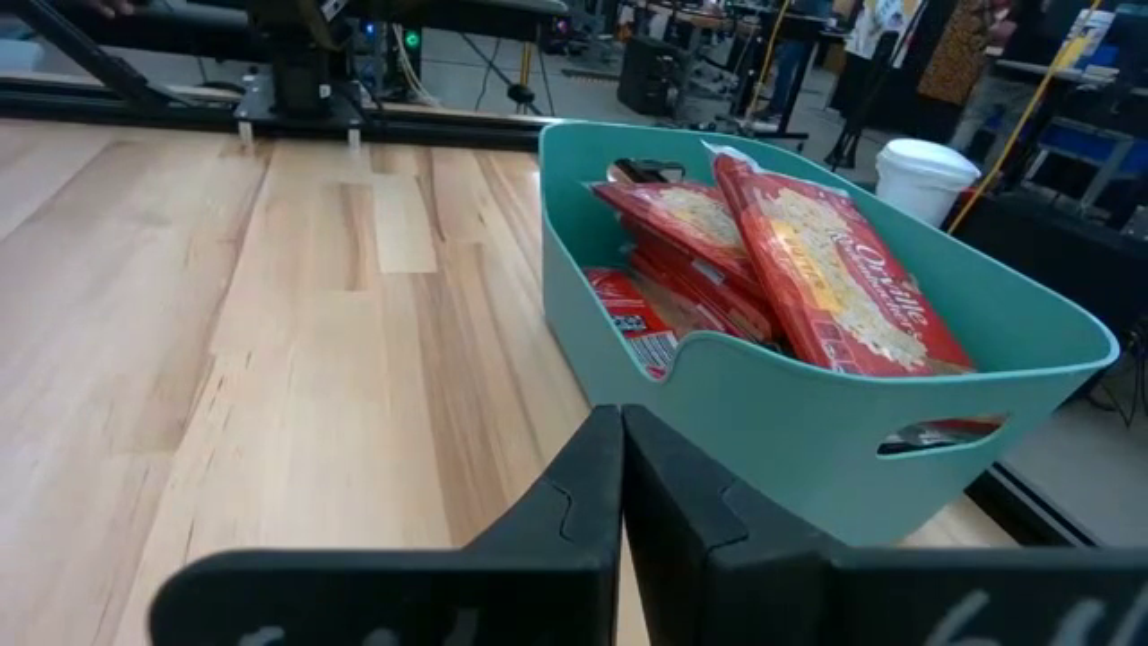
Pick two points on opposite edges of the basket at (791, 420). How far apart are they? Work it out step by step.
True span: about 28.6 cm
Edge pixels: (543, 198), (1007, 448)
Apparent span = sqrt((1007 - 543)^2 + (448 - 198)^2) = 527 px
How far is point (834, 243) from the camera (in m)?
0.308
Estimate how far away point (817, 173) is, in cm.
37.6
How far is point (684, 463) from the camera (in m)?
0.078
